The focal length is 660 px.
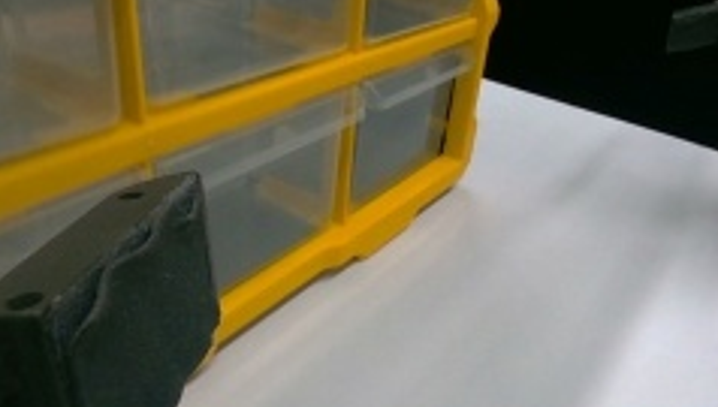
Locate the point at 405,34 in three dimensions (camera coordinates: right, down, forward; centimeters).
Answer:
(2.6, -9.0, 35.3)

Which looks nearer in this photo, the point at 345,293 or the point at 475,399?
the point at 475,399

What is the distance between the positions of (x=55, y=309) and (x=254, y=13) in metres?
0.207

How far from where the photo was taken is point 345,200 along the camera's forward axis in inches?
14.11

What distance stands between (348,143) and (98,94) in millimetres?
146

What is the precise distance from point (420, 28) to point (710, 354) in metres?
0.238

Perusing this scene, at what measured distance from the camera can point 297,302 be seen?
13.54 inches

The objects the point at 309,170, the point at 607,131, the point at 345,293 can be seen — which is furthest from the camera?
the point at 607,131

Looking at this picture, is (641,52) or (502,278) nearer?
(502,278)

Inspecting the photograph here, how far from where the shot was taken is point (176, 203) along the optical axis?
0.094 metres

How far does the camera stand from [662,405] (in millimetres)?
295

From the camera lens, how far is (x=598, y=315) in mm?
352

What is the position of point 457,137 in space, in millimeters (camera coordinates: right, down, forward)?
(68, -45, 444)

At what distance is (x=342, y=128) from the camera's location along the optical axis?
33.4cm

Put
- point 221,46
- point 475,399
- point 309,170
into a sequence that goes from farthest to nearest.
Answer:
point 309,170 > point 475,399 > point 221,46

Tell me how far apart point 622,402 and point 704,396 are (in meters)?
0.046

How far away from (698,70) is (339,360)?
618mm

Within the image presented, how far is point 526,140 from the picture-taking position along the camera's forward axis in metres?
0.560

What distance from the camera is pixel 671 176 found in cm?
52.8

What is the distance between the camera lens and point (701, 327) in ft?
1.147

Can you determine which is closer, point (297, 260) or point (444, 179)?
point (297, 260)

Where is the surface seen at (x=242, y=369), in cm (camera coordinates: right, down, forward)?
(-5.1, 7.5, 30.0)

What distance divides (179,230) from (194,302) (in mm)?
11
